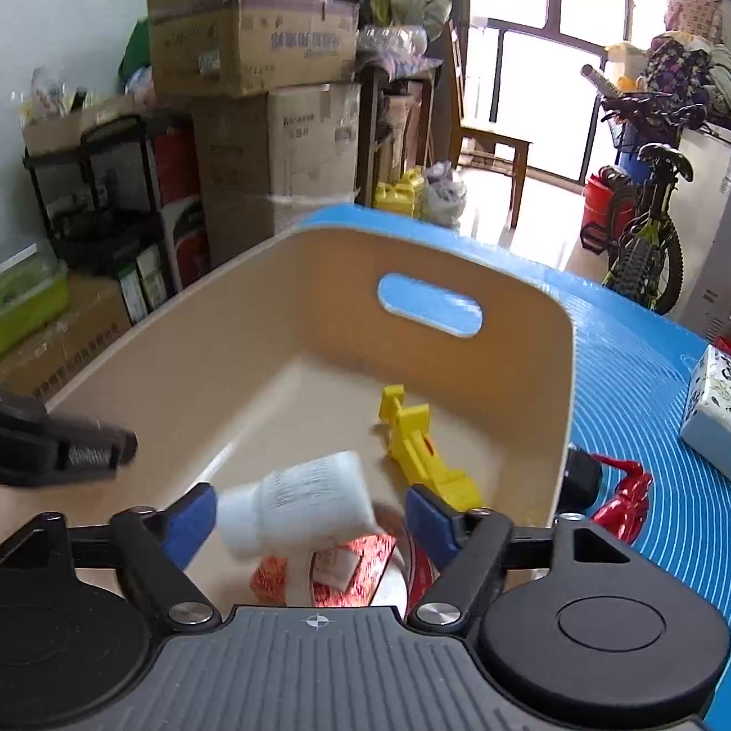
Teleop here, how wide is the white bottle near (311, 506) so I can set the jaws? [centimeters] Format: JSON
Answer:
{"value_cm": 3}
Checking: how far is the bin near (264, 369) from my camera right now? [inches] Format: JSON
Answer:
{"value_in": 12}
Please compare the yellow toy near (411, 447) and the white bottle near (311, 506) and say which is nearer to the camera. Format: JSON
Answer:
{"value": "white bottle"}
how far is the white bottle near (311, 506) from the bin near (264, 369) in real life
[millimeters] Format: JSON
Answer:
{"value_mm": 172}
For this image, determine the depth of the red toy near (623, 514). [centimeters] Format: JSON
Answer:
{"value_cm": 21}
